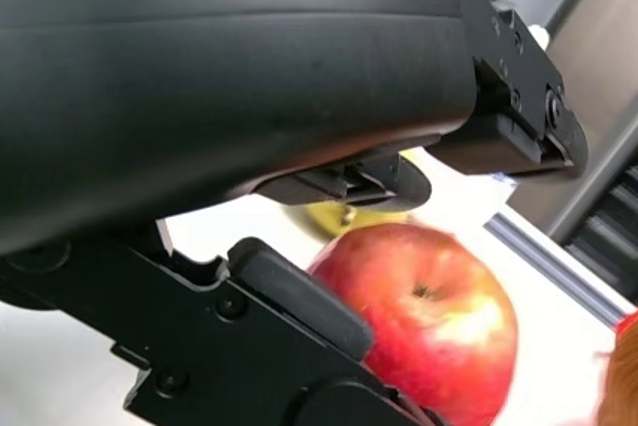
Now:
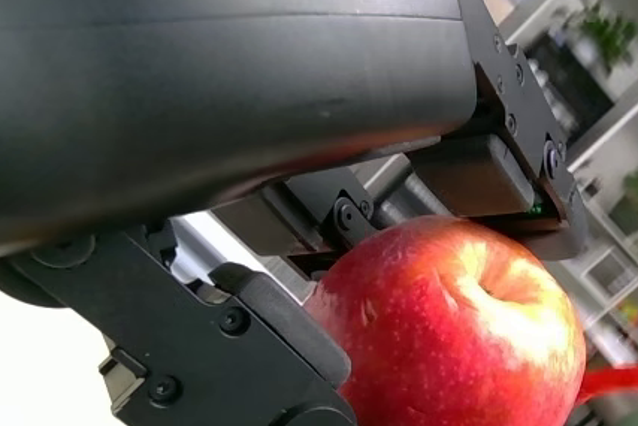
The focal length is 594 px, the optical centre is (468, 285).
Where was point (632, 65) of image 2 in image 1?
out of view
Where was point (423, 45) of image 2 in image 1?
moved
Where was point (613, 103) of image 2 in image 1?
out of view
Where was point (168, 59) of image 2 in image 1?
on the gripper
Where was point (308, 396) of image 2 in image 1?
on the gripper
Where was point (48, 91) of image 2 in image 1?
on the gripper
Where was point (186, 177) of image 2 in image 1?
on the gripper
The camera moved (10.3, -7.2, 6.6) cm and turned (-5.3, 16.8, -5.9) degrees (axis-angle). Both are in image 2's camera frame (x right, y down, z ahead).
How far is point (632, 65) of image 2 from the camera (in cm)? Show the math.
In image 1: out of view, so can't triangulate
Estimated depth ≈ 332.8 cm
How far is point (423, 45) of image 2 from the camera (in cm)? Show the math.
In image 1: it moved, so can't triangulate
Estimated depth ≈ 8.8 cm
